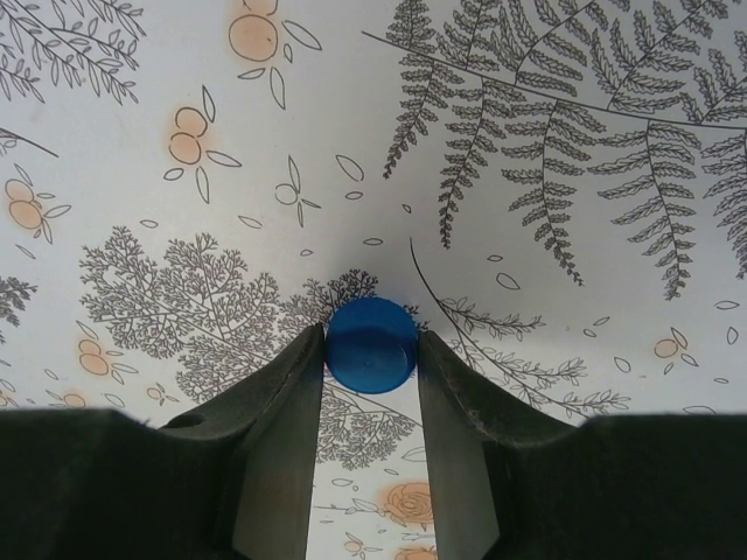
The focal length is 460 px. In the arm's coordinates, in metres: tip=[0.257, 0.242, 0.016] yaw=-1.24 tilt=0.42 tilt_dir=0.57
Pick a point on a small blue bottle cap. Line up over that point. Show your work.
Small blue bottle cap: at (371, 351)
Spot straight below the gripper: (370, 337)
Error right in the picture ≈ 0.002 m
Error up in the picture ≈ 0.002 m
Picture right, in the arm's axes = (cos(yaw), sin(yaw)) = (cos(-1.24), sin(-1.24)) = (0.325, -0.946)
Picture up, in the arm's axes = (-sin(yaw), cos(yaw)) = (0.946, 0.325)
Move = error right × picture right + error up × picture up = 0.002 × (0.325, -0.946) + 0.002 × (0.946, 0.325) = (0.003, -0.001) m
Target = tip + move = (0.257, 0.242) + (0.003, -0.001) = (0.260, 0.241) m
Length of the move = √(0.003² + (-0.001)²) = 0.003 m
Already lined up (within 0.02 m)? 0.003 < 0.02, so yes
